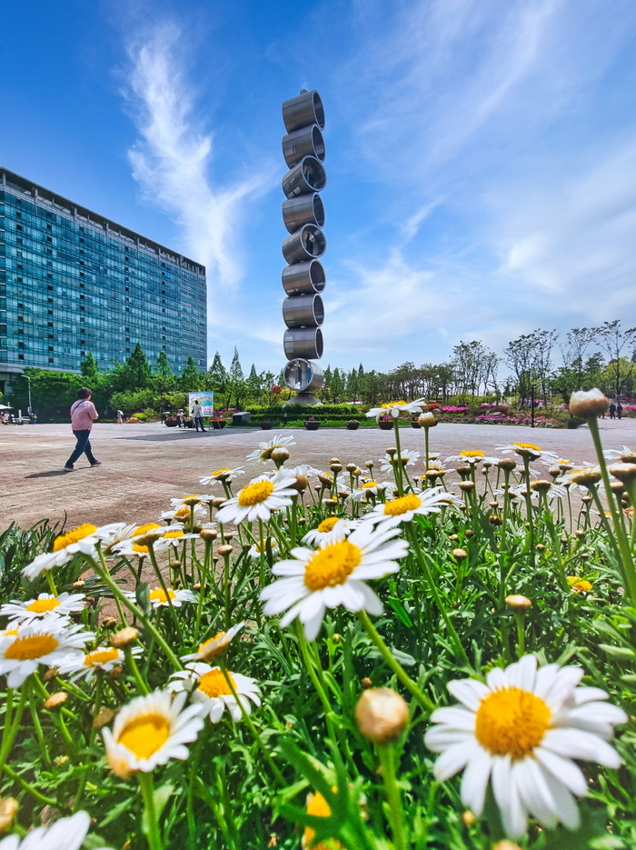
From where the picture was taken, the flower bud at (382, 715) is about 3.5 inches away.
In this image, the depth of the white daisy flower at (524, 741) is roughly 4.0 inches.
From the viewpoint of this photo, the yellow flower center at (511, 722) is 4.1 inches away.
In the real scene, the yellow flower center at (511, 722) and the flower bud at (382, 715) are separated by 1.4 inches, point to point.
